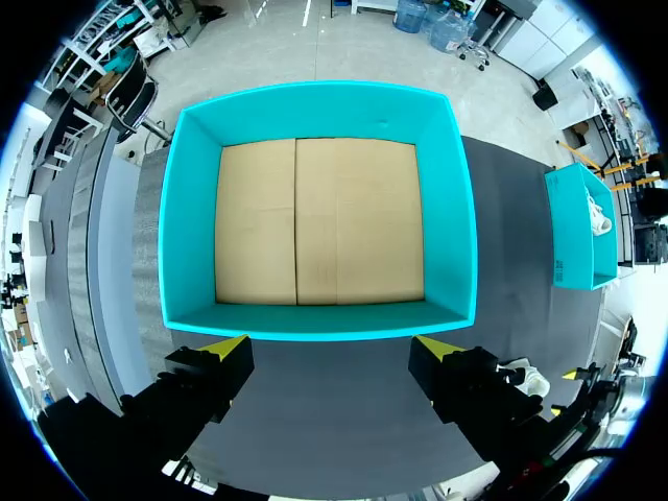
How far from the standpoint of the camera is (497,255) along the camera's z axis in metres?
0.349

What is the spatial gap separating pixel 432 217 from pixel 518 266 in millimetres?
262

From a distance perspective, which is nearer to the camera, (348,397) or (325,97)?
(325,97)

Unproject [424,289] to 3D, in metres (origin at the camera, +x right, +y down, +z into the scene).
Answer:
(0.154, 0.056, 0.344)

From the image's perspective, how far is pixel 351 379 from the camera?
13.61 inches

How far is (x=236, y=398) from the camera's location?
0.344 m

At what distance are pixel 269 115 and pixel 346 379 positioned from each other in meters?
0.446

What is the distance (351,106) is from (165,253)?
1.018 ft

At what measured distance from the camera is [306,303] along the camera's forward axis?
342mm

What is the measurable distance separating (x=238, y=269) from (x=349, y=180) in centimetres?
23.3

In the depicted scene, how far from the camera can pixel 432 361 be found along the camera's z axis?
0.257 ft

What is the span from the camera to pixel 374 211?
345mm

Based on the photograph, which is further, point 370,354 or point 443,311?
point 370,354

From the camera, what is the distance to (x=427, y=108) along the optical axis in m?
0.239

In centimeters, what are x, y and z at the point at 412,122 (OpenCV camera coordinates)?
(12.5, -20.7, 28.1)

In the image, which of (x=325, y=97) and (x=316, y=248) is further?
(x=316, y=248)

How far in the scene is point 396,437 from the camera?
0.346m

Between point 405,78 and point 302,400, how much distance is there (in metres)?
1.575

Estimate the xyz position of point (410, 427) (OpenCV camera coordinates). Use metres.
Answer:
(0.169, 0.369, 0.346)

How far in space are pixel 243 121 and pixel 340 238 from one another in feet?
0.796

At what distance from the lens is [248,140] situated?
1.088 ft
